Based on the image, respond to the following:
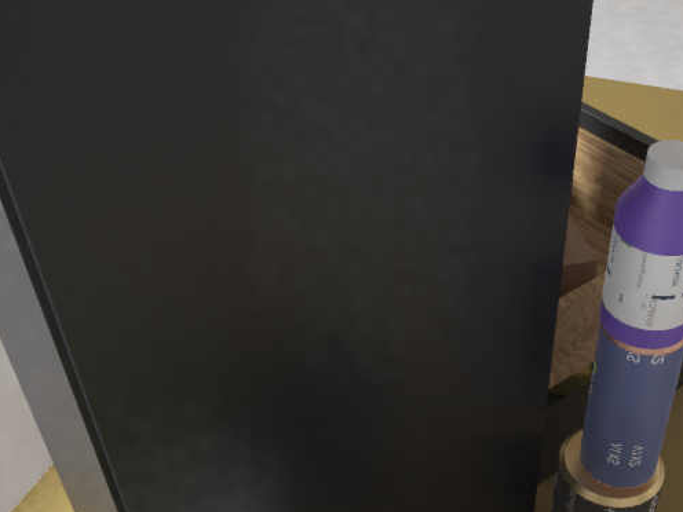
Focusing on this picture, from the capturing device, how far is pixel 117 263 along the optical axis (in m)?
0.349

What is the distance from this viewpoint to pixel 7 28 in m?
0.284

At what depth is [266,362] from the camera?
0.422m

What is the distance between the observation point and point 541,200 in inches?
19.03

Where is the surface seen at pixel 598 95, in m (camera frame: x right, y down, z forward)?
(0.370, -0.232, 1.259)

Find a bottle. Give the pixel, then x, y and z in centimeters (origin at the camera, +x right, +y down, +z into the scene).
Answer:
[658,249], at (16.9, -0.4, 46.1)

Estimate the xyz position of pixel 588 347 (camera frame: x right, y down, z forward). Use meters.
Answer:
(0.184, 0.068, 0.646)

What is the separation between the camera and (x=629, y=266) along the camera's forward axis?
478mm

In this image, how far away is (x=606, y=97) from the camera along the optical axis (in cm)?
125.5

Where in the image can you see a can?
(628,410)

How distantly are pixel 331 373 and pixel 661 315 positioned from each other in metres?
0.191

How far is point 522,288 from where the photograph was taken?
1.689 feet

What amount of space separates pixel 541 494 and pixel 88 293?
491 mm

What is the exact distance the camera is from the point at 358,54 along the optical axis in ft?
1.195
